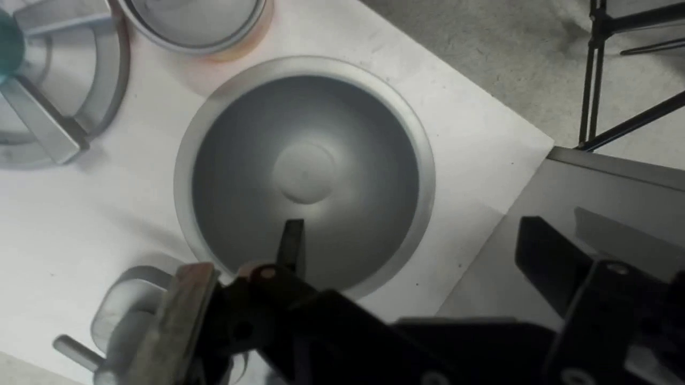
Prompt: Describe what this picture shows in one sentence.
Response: A black gripper reaches over a white table holding a round grey metal bowl and a few other metallic items, with a concrete-like floor beyond.

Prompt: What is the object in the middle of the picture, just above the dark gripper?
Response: A round grey metal bowl

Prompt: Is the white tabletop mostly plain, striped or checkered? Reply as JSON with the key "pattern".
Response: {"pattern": "plain"}

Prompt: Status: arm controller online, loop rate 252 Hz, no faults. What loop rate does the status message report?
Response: The reported loop rate is 252 Hz.

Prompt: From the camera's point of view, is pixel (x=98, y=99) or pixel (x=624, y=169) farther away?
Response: pixel (x=98, y=99)

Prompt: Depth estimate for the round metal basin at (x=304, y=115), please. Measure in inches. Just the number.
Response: 10.5

